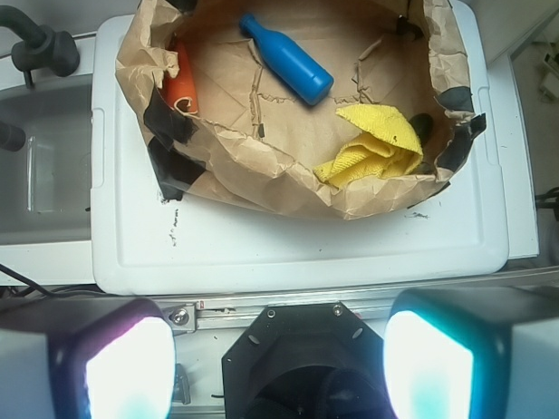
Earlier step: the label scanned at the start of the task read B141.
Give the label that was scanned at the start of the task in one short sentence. The scanned label was B141.
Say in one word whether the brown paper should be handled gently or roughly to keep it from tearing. Gently
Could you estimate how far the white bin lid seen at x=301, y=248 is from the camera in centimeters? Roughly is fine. Maybe 31cm.
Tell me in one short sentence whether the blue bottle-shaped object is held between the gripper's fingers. No, the gripper isn't holding the blue object.
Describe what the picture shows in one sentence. A crumpled brown paper bag holding a blue bottle-shaped object, a yellow cloth and an orange item rests on a white surface beside a grey sink, with two glowing gripper fingers at the bottom.
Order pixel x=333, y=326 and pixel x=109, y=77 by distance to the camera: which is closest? pixel x=333, y=326
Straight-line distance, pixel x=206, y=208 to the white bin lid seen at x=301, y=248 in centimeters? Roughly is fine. It's about 11cm.
